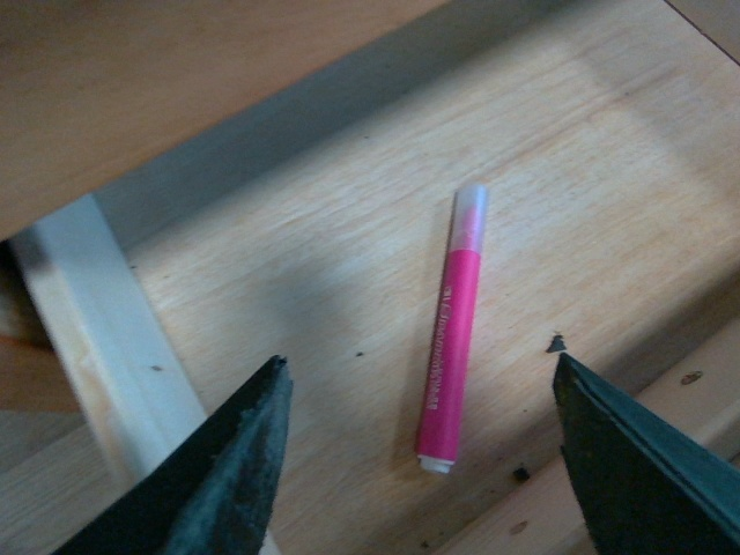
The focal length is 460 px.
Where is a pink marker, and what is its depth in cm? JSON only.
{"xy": [450, 335], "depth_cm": 20.5}
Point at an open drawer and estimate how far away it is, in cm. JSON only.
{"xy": [289, 267], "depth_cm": 22.5}
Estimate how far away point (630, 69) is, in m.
0.265
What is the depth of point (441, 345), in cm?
20.5
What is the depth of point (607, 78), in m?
0.263
